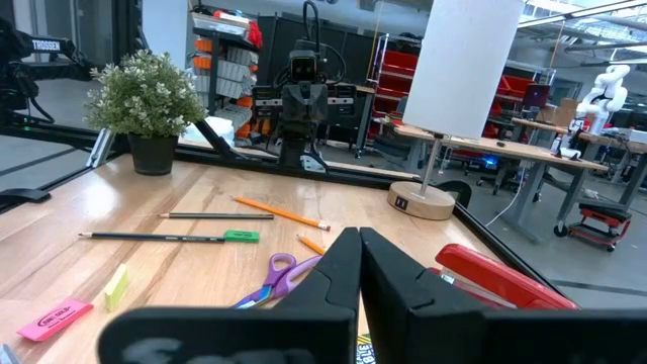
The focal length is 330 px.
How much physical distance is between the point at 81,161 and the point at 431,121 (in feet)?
2.30

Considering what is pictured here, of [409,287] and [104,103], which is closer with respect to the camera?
[409,287]

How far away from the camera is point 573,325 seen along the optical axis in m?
0.04

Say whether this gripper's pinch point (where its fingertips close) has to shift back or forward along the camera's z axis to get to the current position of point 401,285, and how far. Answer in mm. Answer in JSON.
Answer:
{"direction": "back", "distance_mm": 43}

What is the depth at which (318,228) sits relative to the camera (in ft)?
1.77

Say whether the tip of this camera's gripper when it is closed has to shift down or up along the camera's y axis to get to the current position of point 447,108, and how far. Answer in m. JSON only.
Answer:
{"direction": "up", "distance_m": 0.154}

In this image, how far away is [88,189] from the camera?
1.722 feet

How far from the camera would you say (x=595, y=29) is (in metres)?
4.33

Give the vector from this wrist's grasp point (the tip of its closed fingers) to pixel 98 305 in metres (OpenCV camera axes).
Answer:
(-0.226, 0.098, 0.198)

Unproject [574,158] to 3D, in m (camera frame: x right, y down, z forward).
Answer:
(2.011, -0.200, 2.625)

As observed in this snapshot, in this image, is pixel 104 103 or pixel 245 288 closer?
pixel 245 288

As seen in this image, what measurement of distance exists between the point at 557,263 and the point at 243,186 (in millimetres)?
2756

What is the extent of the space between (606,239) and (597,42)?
303.0cm

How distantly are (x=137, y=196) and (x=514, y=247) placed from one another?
284.6cm

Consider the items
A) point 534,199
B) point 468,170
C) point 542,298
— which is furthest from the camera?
point 468,170

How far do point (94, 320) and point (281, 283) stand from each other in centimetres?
18.0

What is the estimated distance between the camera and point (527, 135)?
3645 mm

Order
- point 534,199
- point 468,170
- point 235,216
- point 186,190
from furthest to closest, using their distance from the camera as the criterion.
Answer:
point 468,170, point 534,199, point 186,190, point 235,216

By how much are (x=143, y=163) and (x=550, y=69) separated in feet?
17.75

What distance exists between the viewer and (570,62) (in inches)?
180.38

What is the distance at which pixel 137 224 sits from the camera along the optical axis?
0.45 m

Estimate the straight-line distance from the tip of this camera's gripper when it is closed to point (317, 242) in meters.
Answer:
0.39

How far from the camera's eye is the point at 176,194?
0.56 m

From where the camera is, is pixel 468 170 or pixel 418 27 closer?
pixel 468 170

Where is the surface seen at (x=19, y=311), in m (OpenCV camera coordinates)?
(-0.270, 0.113, 0.286)

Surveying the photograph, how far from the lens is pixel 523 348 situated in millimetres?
36

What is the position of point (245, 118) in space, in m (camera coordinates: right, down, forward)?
(-0.826, -0.654, 3.340)
